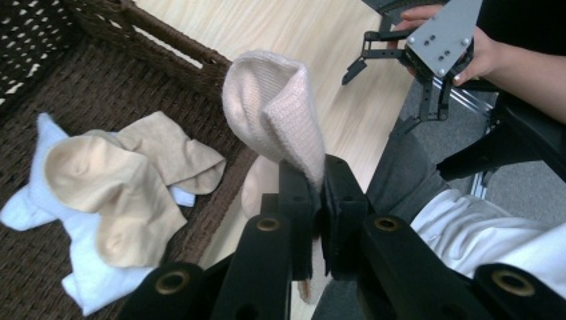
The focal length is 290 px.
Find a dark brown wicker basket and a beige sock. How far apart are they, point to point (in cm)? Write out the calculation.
Dark brown wicker basket: pixel (88, 71), depth ≈ 34.0 cm
Beige sock: pixel (103, 179), depth ≈ 28.5 cm
Gap across the image ≈ 13.5 cm
Depth gap = 34.0 - 28.5 = 5.5 cm
Distance = √(gap across the image² + depth gap²) = √(13.5² + 5.5²) = 14.6 cm
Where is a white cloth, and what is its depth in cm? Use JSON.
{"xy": [470, 231], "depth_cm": 44.6}
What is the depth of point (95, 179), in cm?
28.6
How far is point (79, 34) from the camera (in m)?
0.34
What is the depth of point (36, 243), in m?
0.30
